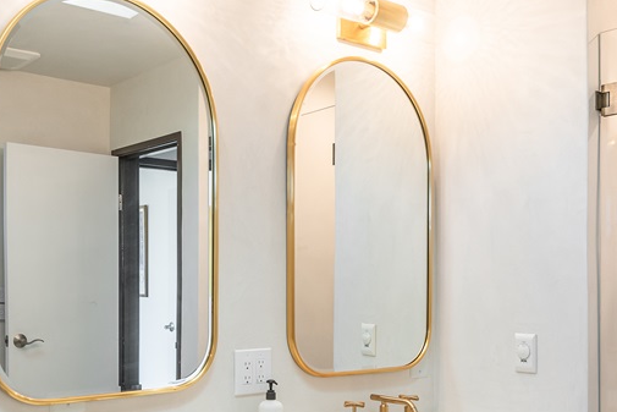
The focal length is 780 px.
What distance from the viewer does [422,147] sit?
2585 mm

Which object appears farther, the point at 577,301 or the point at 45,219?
the point at 577,301

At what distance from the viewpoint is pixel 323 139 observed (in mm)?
2307

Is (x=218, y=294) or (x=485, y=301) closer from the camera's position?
(x=218, y=294)

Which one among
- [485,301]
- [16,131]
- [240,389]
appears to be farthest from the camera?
[485,301]

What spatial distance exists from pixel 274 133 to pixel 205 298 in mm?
510

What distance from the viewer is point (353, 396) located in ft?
7.60

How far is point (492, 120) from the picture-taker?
97.1 inches

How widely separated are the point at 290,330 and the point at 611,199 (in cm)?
96

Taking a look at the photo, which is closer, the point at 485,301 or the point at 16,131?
the point at 16,131

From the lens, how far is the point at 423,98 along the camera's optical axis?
2.62 meters

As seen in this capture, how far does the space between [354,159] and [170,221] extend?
671 millimetres

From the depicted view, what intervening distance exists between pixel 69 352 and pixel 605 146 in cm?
154

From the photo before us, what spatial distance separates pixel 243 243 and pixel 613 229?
1029mm

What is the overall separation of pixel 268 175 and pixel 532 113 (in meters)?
0.80

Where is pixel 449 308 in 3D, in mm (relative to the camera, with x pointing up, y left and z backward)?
(-336, -453, -2524)

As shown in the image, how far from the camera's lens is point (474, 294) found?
2.45 metres

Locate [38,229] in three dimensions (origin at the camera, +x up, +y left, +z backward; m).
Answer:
(-0.05, 0.60, -1.74)

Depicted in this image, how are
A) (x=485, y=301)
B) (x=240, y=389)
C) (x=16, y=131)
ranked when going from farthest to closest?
(x=485, y=301)
(x=240, y=389)
(x=16, y=131)

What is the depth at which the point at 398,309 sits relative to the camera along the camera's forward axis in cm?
244

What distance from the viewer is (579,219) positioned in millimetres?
2196

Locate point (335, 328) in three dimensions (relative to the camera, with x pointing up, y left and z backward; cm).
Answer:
(-36, -8, -228)

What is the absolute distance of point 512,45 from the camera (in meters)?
2.44
